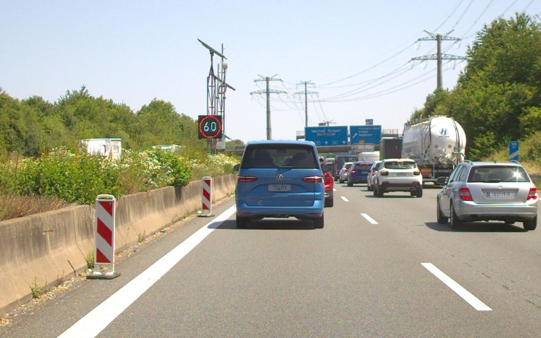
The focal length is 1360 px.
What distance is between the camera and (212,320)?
12622 millimetres

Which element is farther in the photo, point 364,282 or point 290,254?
point 290,254

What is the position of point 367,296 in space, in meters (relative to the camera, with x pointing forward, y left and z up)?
(14.86, -1.05, -1.38)

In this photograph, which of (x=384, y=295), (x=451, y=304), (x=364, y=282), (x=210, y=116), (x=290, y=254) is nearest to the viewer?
(x=451, y=304)

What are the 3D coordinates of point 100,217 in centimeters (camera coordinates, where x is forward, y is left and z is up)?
(1916, 240, -67)

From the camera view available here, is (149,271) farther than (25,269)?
Yes

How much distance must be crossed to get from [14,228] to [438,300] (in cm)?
448

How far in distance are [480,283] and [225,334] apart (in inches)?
223

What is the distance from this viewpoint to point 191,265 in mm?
18751

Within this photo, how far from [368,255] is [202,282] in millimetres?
4886

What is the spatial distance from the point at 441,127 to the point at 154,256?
5225 cm

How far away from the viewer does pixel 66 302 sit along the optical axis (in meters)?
13.9

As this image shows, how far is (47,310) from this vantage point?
1329cm

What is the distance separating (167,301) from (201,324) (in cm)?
198

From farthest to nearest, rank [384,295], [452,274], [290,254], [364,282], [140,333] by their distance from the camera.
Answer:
[290,254] → [452,274] → [364,282] → [384,295] → [140,333]

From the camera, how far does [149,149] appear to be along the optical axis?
2754 centimetres

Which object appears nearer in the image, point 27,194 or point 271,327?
point 271,327

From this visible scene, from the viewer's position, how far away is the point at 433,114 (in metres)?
71.2

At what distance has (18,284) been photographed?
13471 millimetres

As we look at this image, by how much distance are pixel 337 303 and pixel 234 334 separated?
2659 millimetres

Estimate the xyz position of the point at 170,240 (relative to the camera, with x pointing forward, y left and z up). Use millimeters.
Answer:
(24194, 1771, -1267)

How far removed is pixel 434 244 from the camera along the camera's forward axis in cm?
2368

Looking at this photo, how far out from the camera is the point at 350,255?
67.4 ft
